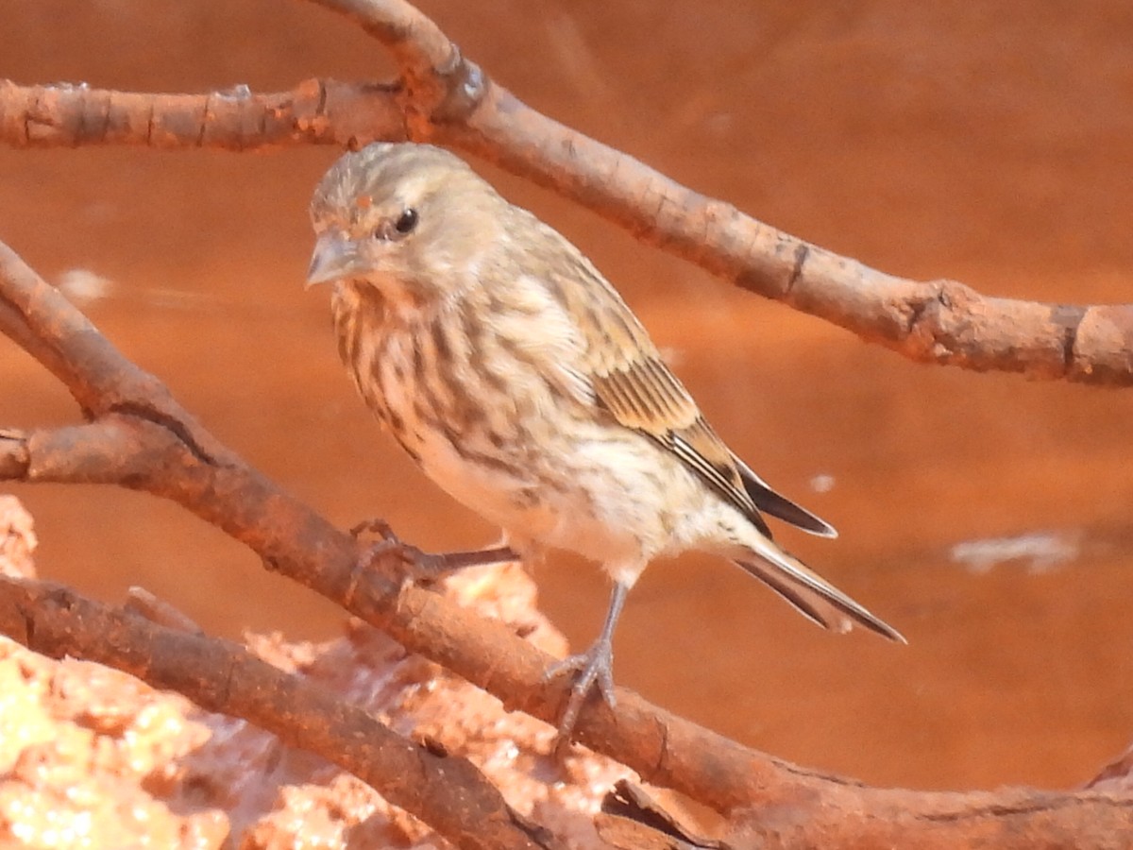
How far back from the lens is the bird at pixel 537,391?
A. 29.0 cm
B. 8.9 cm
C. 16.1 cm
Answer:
A
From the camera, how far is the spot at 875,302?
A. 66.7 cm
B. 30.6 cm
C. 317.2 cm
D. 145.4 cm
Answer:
B
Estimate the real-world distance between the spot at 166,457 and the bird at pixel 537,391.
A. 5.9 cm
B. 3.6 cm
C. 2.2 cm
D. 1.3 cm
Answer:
A
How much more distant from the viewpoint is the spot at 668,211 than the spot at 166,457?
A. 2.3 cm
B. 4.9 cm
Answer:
B
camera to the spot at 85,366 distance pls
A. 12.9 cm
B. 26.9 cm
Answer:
B
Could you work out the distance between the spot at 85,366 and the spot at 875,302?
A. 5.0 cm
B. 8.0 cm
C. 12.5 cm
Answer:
C
